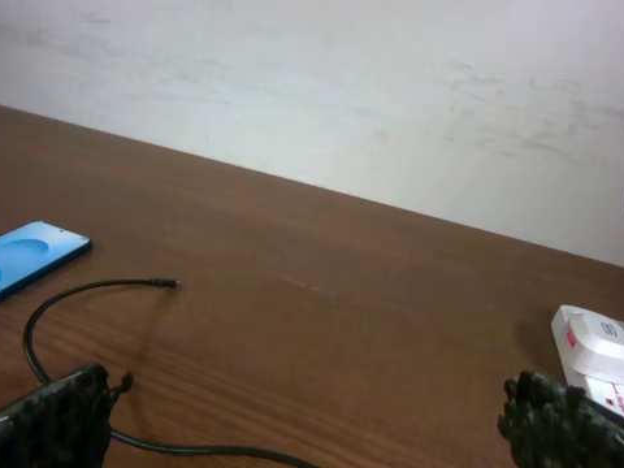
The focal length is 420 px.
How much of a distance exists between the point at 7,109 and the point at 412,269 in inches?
29.28

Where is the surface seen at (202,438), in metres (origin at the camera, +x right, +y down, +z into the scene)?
(-0.069, 0.129, 0.265)

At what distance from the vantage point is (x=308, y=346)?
1.148 feet

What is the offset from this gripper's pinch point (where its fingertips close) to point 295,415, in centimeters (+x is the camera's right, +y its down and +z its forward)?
(-1.1, 9.0, 19.5)

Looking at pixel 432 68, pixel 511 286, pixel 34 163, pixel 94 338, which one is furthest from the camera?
pixel 34 163

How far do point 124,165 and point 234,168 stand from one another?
0.522ft

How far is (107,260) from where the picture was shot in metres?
0.407

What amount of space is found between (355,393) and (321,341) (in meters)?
0.057

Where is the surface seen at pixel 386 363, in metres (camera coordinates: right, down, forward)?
(0.062, 0.107, 0.347)

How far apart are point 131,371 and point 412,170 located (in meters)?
0.441

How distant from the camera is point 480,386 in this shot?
1.118 feet

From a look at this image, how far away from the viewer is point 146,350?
31.9 cm

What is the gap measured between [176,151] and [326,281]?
389 millimetres

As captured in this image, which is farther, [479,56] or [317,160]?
[317,160]

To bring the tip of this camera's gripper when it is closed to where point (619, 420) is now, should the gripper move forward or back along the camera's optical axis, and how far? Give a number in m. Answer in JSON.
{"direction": "back", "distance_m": 0.026}

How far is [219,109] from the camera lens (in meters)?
0.639

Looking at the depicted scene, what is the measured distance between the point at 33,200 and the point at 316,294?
346mm

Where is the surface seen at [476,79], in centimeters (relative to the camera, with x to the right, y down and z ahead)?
(20.5, -19.1, 52.0)

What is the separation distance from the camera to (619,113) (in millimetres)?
489

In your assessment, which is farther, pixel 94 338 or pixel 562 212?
pixel 562 212

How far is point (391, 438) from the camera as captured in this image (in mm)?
286

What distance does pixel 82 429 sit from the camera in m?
0.084

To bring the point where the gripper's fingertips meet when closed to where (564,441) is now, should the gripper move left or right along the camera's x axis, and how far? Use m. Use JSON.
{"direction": "right", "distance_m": 0.046}

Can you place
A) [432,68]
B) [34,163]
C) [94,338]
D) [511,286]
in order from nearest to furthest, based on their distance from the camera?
[94,338] < [511,286] < [432,68] < [34,163]

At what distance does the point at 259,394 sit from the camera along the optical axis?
0.301m

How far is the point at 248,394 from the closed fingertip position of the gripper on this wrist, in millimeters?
224
